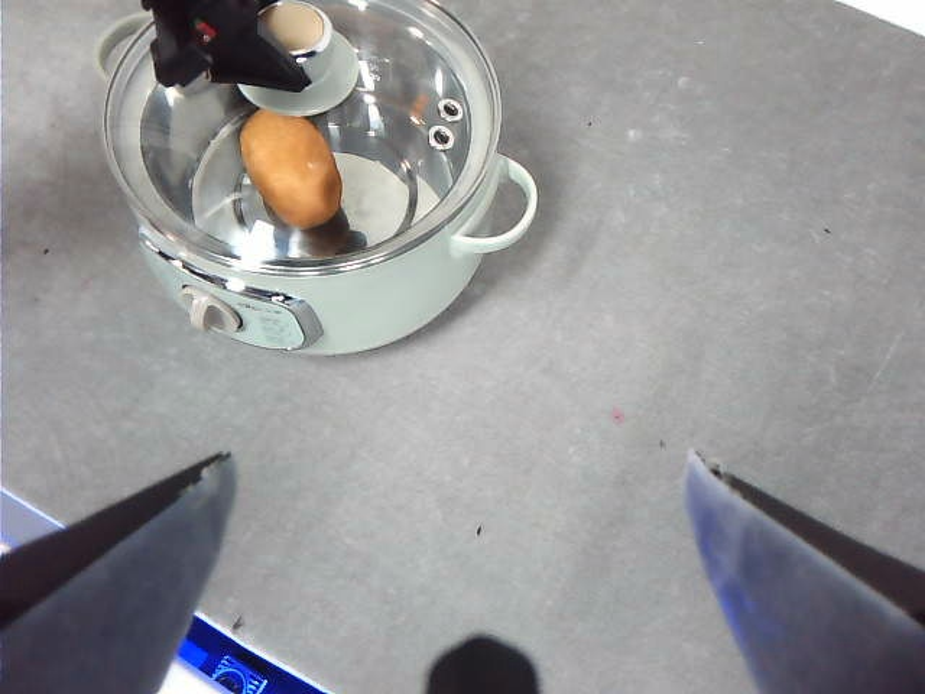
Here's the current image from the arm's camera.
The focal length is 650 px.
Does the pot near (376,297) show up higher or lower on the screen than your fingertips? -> higher
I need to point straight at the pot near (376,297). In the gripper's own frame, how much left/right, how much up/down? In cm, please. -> left 6.0, then down 4.5
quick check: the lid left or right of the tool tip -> left
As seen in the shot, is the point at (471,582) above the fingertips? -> no
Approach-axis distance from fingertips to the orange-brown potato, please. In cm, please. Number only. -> 32.1
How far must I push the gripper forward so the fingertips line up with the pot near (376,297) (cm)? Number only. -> 27.0
